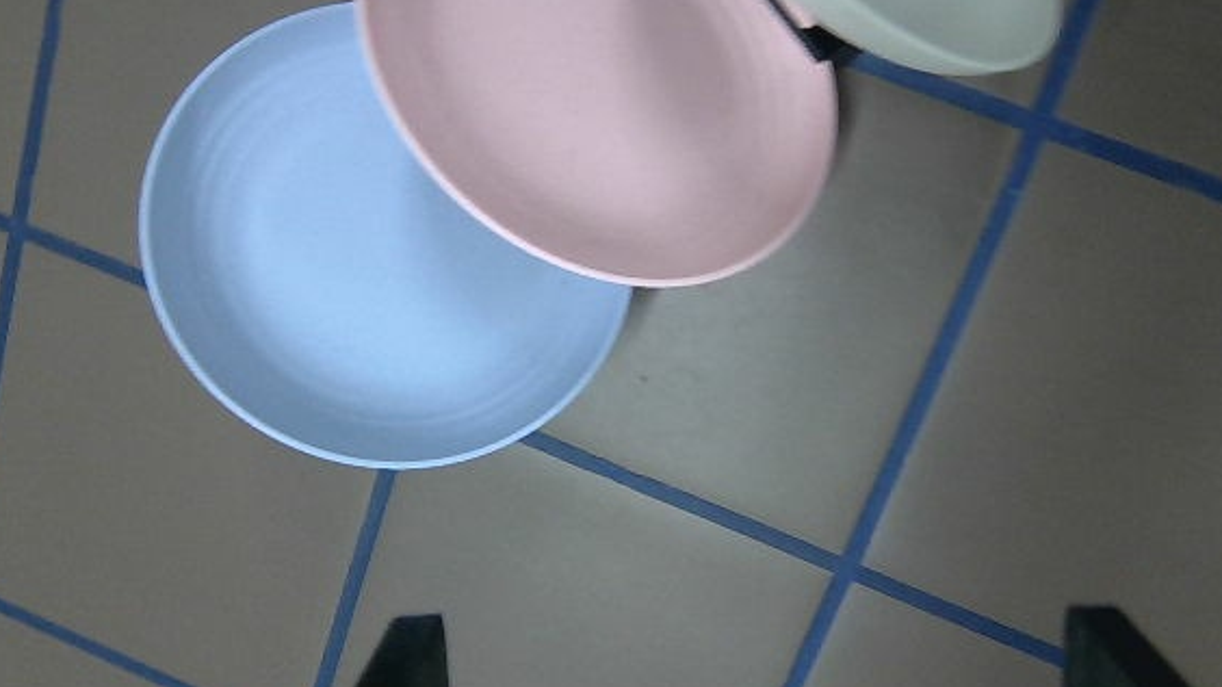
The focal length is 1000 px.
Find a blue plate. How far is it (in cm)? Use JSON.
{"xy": [334, 300], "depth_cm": 47.4}
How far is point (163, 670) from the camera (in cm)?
58.3
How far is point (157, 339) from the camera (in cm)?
53.9
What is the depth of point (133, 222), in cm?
52.9
